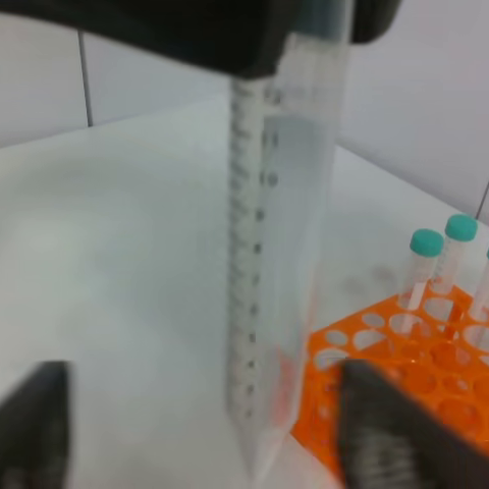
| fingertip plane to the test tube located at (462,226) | 0.325 metres |
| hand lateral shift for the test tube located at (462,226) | Right 0.202 metres |
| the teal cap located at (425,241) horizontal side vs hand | Right |
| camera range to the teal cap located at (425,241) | 0.435 metres |
